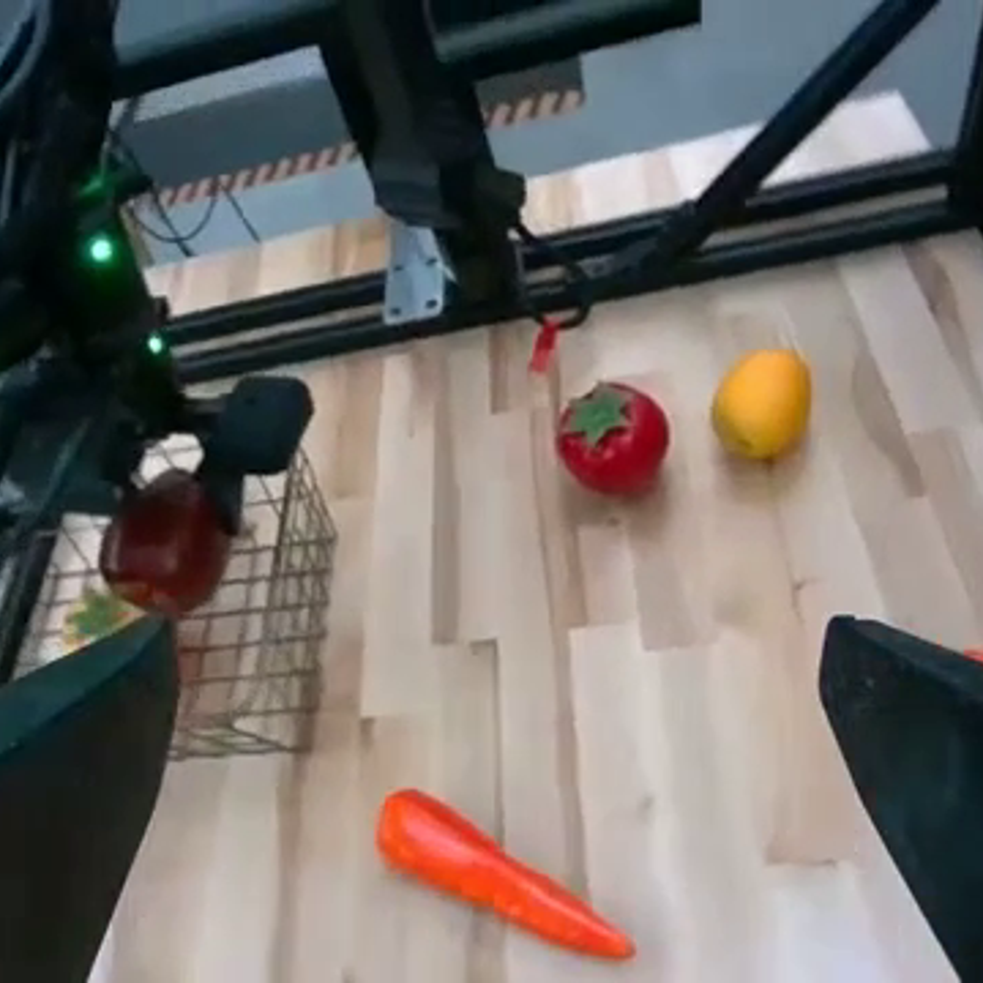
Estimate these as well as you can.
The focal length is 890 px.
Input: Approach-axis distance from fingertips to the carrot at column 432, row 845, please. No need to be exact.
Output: I'd say 27 centimeters.
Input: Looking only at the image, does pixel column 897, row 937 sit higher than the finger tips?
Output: No.
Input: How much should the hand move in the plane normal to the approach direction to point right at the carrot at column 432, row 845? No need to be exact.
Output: It's 1 centimeter left and 27 centimeters down in the gripper's frame.
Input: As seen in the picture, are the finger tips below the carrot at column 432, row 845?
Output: No.
